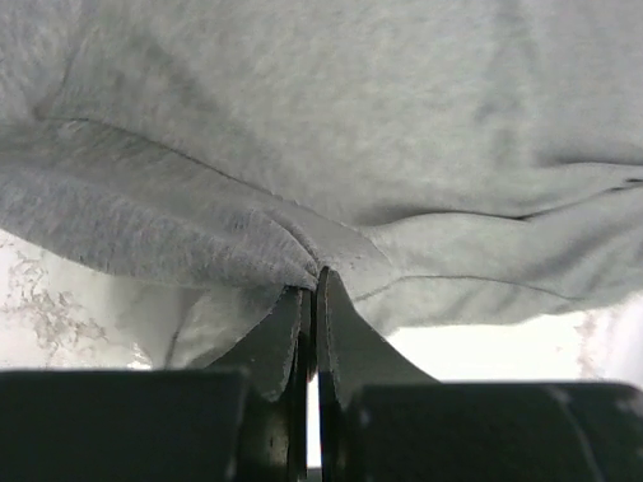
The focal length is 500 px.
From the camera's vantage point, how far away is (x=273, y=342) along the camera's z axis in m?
0.09

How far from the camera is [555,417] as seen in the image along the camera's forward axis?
0.03 m

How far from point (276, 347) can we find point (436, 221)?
231mm

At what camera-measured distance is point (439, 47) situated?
28.7cm

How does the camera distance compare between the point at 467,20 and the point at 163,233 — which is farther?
the point at 467,20

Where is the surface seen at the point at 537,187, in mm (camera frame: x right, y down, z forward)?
(150, -37, 342)

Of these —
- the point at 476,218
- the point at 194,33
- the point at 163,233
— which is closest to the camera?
the point at 163,233

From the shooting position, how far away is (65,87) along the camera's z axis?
0.640ft

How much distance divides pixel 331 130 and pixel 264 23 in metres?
0.06

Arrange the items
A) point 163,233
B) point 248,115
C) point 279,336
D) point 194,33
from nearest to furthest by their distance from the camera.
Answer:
point 279,336 → point 163,233 → point 194,33 → point 248,115

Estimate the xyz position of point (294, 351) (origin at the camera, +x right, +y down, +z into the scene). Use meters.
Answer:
(-0.005, 0.020, 0.089)

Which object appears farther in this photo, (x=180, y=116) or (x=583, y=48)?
(x=583, y=48)

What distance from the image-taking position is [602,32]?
36.3 cm

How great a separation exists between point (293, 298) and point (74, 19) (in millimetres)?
152

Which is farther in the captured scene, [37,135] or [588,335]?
[588,335]

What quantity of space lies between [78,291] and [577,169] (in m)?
0.34

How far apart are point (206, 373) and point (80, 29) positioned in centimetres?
20.2

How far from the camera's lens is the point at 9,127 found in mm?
183

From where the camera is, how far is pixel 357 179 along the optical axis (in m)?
0.27

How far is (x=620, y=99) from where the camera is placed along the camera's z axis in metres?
0.39

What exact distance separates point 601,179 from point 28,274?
380 millimetres

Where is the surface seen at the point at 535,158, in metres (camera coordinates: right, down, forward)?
(0.147, -0.057, 0.340)

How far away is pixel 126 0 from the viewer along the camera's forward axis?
0.20 meters
